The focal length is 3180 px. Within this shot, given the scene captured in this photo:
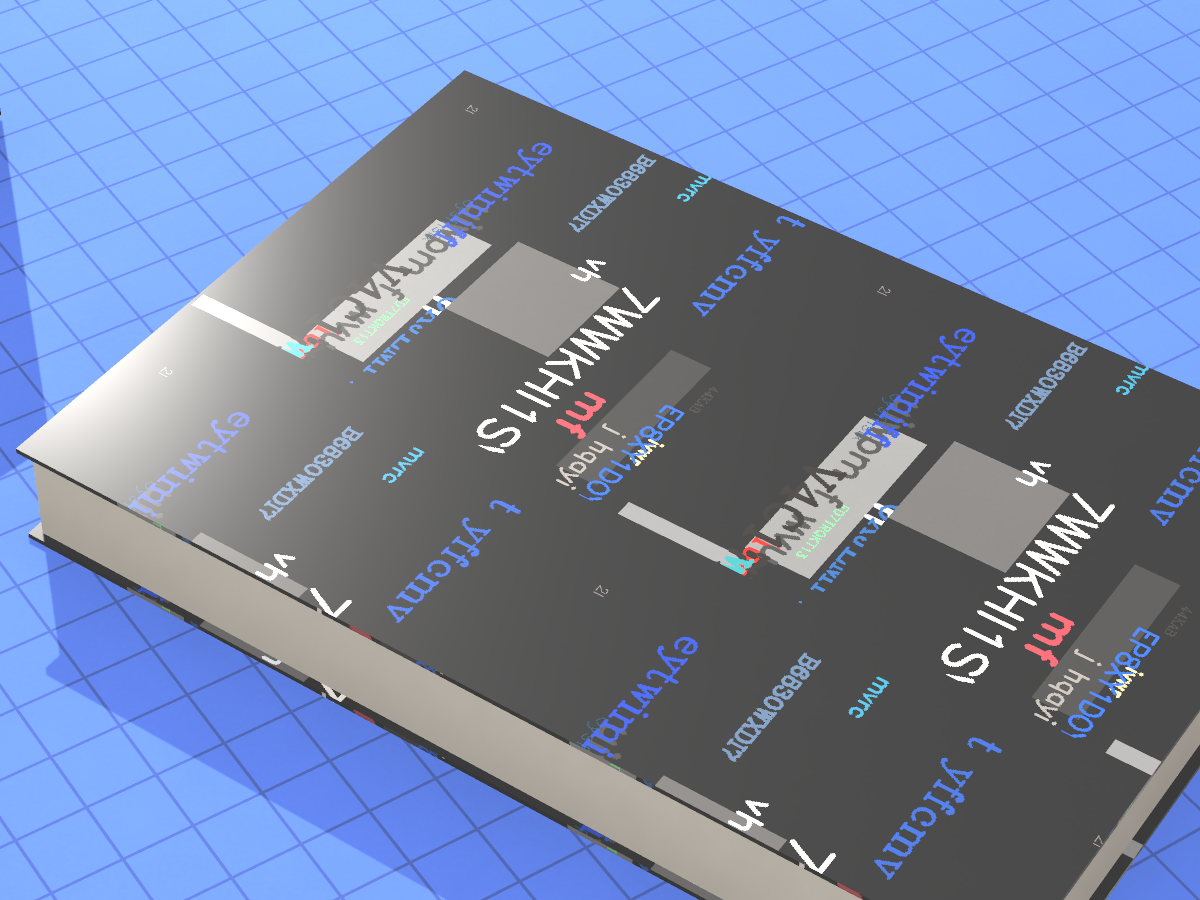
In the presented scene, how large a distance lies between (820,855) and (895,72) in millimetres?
225

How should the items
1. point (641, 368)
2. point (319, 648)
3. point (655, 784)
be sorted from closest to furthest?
point (655, 784) < point (319, 648) < point (641, 368)

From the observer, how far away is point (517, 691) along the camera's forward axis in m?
0.499

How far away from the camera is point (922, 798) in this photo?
485 millimetres

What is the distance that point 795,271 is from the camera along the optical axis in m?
0.573

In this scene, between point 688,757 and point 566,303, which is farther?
point 566,303

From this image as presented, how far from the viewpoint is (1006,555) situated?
20.58 inches

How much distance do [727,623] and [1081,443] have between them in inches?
2.96

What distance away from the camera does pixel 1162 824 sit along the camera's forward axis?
1.673 ft

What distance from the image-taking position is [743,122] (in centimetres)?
63.9

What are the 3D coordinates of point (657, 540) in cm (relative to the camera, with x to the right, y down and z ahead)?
(0.9, 1.5, 52.4)

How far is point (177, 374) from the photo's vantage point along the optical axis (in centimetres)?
55.0

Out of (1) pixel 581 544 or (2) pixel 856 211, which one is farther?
(2) pixel 856 211

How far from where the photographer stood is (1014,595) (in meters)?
0.516

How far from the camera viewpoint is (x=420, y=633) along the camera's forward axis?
0.507 meters

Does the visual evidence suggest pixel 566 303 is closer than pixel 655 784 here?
No

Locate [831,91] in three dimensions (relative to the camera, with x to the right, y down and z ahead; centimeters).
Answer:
(4.7, -7.3, 64.7)

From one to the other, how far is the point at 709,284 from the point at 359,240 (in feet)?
0.210

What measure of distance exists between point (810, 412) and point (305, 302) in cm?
9.2

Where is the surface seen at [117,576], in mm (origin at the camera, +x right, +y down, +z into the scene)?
(-82, 22, 543)

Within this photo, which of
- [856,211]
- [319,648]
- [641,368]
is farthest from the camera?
[856,211]

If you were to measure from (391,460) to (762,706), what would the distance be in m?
0.081

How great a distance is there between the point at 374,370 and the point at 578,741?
0.091 m
